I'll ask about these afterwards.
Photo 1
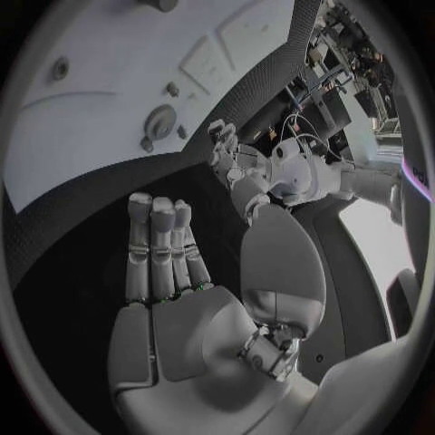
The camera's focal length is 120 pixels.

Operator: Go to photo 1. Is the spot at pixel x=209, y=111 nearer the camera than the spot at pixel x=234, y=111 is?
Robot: yep
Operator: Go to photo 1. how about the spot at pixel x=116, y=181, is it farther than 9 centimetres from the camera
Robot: yep
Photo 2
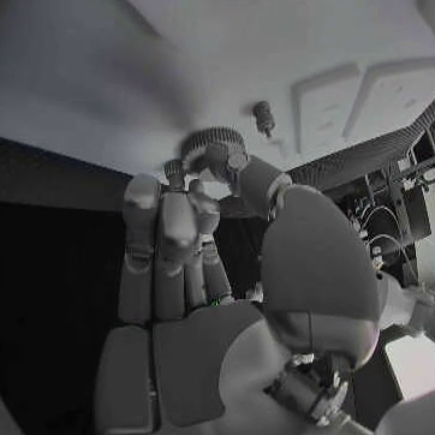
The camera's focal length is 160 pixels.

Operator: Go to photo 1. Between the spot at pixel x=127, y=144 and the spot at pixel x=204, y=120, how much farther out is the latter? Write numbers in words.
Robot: thirteen centimetres
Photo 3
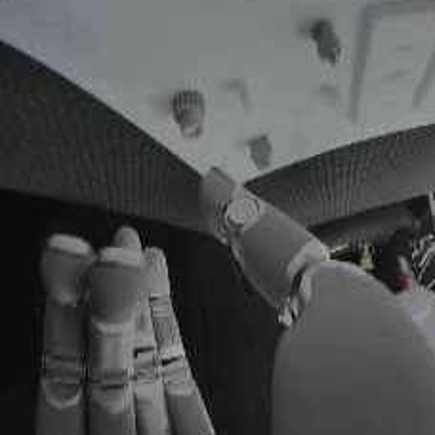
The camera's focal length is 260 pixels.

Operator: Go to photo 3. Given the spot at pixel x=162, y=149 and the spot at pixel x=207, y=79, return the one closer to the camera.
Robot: the spot at pixel x=207, y=79
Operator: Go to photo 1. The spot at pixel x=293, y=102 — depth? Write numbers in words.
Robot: seventy-seven centimetres
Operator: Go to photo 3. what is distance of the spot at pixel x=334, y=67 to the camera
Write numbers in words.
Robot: seventeen centimetres
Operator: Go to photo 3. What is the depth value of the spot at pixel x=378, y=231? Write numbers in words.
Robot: one hundred thirty centimetres
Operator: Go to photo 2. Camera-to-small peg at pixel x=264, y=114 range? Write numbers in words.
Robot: ten centimetres
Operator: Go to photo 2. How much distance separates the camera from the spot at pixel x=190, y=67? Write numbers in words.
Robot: seven centimetres
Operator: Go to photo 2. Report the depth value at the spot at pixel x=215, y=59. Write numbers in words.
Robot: seven centimetres
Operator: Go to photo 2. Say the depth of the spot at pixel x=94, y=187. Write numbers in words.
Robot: sixteen centimetres
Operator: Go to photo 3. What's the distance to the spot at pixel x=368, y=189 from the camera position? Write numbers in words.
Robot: forty-seven centimetres
